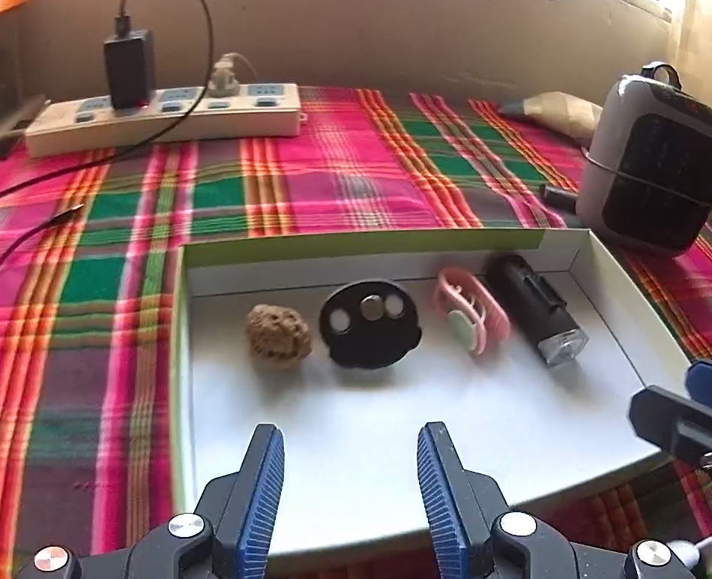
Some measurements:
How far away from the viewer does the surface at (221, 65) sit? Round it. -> 15 inches.
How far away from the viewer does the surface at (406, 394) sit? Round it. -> 8 inches.
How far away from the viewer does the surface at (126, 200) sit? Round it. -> 12 inches.
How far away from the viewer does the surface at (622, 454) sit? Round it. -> 8 inches.
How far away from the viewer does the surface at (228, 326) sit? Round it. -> 9 inches.
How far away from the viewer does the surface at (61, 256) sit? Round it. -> 10 inches.
